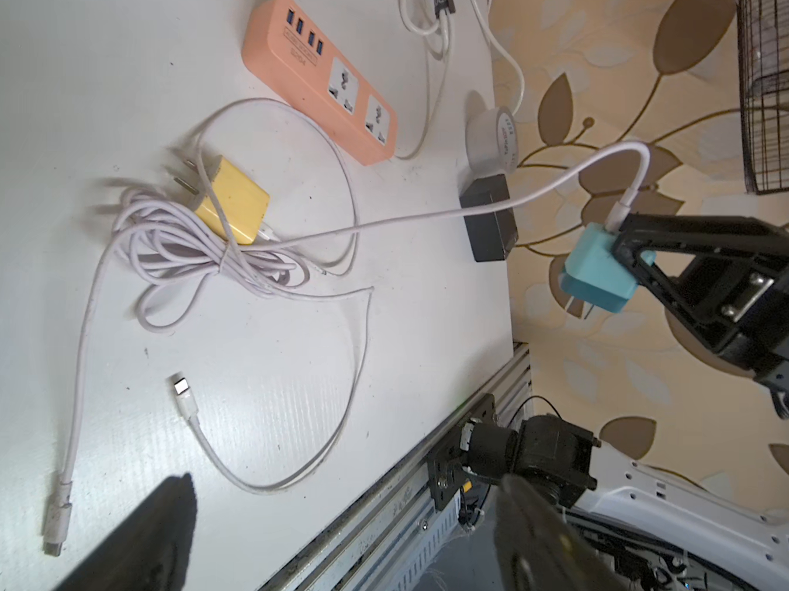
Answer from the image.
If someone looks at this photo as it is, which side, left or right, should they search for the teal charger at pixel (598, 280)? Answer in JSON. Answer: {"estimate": "right"}
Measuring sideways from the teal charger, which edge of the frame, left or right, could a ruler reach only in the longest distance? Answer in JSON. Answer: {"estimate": "left"}
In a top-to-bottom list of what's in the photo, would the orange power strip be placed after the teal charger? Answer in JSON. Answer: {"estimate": "no"}
